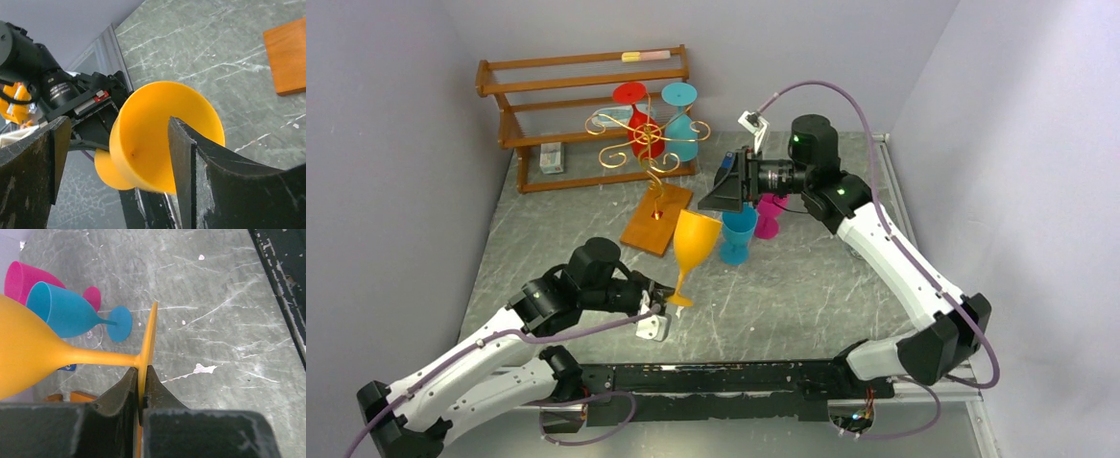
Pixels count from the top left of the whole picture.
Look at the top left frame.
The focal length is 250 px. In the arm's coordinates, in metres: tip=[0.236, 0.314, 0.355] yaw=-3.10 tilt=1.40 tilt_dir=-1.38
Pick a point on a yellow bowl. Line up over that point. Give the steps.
Yellow bowl: pixel (157, 131)
Where the gripper would land: (274, 179)
Error right in the image ≈ -0.037 m
Error up in the image ≈ 0.024 m
Image right, in the arm's axes = (cos(yaw), sin(yaw)) = (cos(-3.10), sin(-3.10)) = (-0.999, -0.042)
Image up, in the arm's axes = (-sin(yaw), cos(yaw)) = (0.042, -0.999)
Move = error right × image right + error up × image up = -0.037 × (-0.999, -0.042) + 0.024 × (0.042, -0.999) = (0.038, -0.022) m
Goal = tip + move = (0.236, 0.314) + (0.038, -0.022) = (0.274, 0.292) m
Length of the move = √(0.038² + (-0.022)²) = 0.044 m
Lined up to begin with (within 0.02 m)? 0.044 ≥ 0.02, so no
